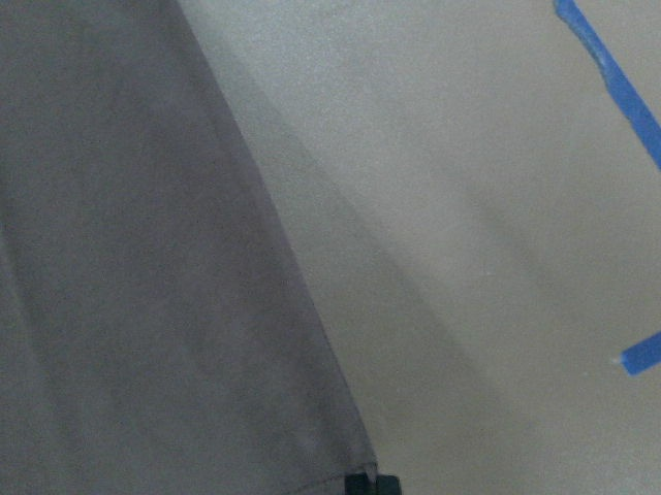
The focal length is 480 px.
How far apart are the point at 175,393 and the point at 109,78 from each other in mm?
150

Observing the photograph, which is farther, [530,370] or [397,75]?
[397,75]

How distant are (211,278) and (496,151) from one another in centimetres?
13.6

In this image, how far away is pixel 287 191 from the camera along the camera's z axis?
21.5cm

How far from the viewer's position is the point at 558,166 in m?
0.205

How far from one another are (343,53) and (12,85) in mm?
162

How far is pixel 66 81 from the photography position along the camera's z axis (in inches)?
9.06

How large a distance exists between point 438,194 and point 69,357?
17.4 centimetres

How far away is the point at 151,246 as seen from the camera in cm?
21.2

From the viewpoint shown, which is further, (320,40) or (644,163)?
(320,40)

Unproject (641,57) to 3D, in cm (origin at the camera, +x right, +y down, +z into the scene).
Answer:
(13.6, -8.3, 20.8)

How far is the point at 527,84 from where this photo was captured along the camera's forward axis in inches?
8.32

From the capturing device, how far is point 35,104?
0.755ft

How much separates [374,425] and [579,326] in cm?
9.3

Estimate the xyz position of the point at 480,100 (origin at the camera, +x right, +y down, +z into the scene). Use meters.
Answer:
(0.066, -0.065, 0.212)

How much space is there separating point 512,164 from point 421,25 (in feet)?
0.254

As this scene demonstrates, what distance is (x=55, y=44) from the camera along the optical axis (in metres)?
0.234

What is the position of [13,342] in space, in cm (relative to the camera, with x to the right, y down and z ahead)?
(-14.0, 4.3, 21.0)

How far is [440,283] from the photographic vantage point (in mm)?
203

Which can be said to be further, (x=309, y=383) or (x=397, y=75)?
(x=397, y=75)

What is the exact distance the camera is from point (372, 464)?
17.5 cm
